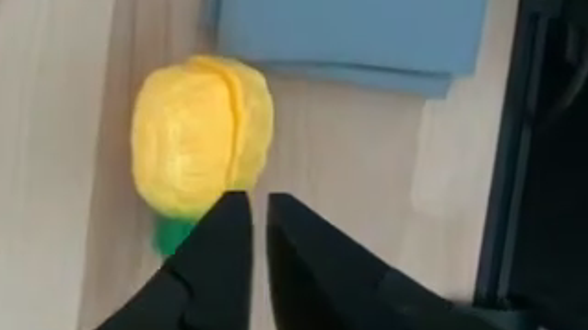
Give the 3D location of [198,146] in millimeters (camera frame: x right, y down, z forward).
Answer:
(-31, -6, 188)

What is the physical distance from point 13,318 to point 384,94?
0.169 m

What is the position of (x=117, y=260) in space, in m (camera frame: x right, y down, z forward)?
(-0.066, 0.036, 0.218)

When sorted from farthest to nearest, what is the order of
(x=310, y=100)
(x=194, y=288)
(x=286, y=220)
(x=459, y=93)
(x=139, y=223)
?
1. (x=459, y=93)
2. (x=310, y=100)
3. (x=139, y=223)
4. (x=286, y=220)
5. (x=194, y=288)

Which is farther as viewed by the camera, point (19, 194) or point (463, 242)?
point (463, 242)

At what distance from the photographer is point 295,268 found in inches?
3.35

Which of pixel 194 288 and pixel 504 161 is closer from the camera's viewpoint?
pixel 194 288

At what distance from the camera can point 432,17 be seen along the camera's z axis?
24.2 centimetres

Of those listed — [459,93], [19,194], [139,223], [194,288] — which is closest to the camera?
[194,288]

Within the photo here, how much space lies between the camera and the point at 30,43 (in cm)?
19.3

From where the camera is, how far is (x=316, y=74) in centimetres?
23.3

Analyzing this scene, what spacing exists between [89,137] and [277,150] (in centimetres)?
7.4

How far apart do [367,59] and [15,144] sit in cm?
13.5

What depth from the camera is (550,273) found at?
0.314 m

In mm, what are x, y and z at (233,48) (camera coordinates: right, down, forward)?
(-22, -41, 209)

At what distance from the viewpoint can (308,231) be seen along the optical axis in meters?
0.091

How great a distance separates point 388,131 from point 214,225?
7.03 inches

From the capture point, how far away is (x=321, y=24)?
21.8cm

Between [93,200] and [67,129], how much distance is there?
27mm

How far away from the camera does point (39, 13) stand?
0.192m

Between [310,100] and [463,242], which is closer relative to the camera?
[310,100]

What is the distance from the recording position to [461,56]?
10.06 inches
